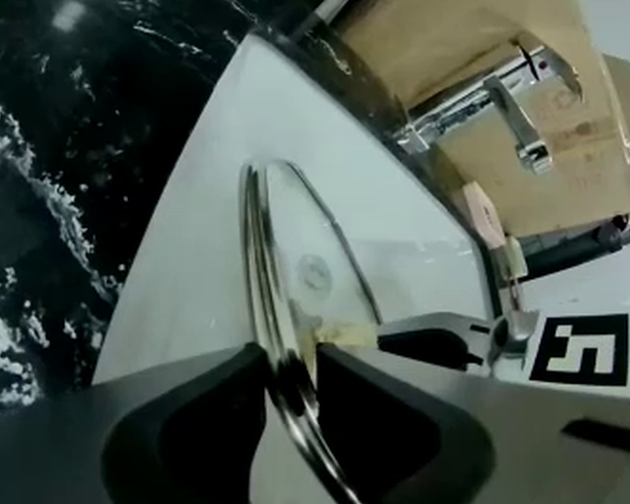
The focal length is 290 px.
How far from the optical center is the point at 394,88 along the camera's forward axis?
0.334 metres

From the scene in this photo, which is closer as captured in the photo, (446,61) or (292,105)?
(292,105)

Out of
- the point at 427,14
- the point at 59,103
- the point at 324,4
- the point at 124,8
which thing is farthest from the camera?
the point at 324,4

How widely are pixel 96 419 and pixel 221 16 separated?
0.199 metres

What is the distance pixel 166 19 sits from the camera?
10.2 centimetres

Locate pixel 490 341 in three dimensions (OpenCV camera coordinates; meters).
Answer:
(0.122, 0.065, 0.188)

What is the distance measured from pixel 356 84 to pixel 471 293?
334mm

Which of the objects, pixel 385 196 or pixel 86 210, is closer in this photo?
pixel 86 210

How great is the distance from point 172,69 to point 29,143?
6.8 centimetres

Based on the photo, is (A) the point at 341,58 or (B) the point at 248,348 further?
(A) the point at 341,58

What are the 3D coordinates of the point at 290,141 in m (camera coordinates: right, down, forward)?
(-0.024, -0.110, 0.271)

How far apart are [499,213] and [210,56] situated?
56.6 centimetres

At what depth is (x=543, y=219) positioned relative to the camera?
19.53 inches

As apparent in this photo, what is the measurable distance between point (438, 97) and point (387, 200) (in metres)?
0.137

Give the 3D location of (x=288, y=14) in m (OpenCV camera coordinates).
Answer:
(-0.019, -0.204, 0.196)

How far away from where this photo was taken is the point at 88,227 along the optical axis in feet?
0.215

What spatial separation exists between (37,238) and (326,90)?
230 millimetres

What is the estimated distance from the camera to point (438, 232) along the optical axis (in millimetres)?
402

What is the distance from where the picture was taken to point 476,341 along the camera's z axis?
19.6 centimetres

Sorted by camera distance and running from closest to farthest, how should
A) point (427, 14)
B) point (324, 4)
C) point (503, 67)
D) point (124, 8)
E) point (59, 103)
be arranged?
1. point (59, 103)
2. point (124, 8)
3. point (503, 67)
4. point (427, 14)
5. point (324, 4)

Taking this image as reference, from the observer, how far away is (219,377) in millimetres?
77

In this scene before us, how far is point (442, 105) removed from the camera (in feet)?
0.926

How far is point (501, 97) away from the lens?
0.228 m
